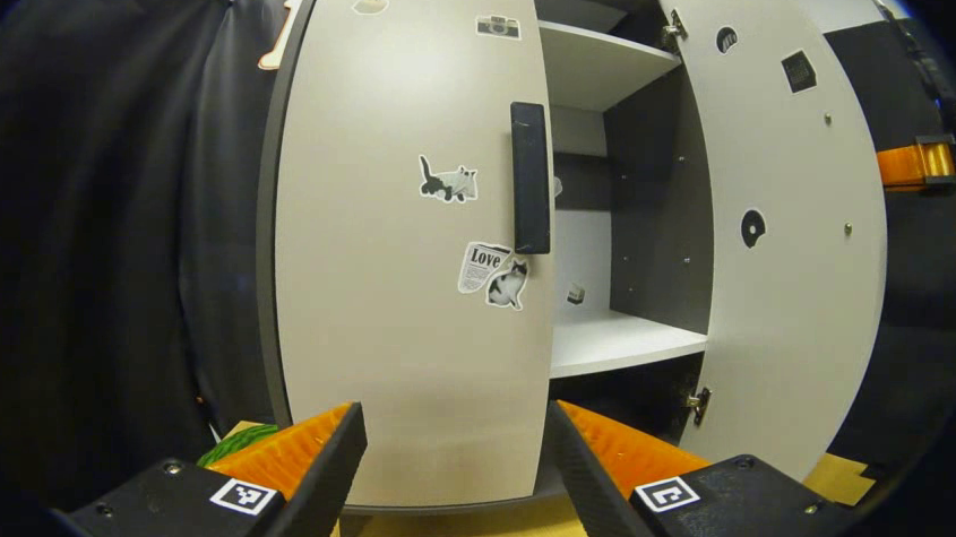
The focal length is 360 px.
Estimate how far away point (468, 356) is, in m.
0.30
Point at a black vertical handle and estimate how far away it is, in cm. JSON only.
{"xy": [527, 113], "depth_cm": 27.2}
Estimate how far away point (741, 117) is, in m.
0.28
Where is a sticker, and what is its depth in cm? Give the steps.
Pixel: (447, 184)
Opposite edges: (422, 176), (477, 189)
Size in the image = sqrt((477 - 422)^2 + (189 - 176)^2) = 57 px
Physical size: about 4.8 cm
Distance from the camera = focal length * physical size / size in the image = 360 * 4.8 / 57 = 30.3 cm
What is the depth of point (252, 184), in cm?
66.7
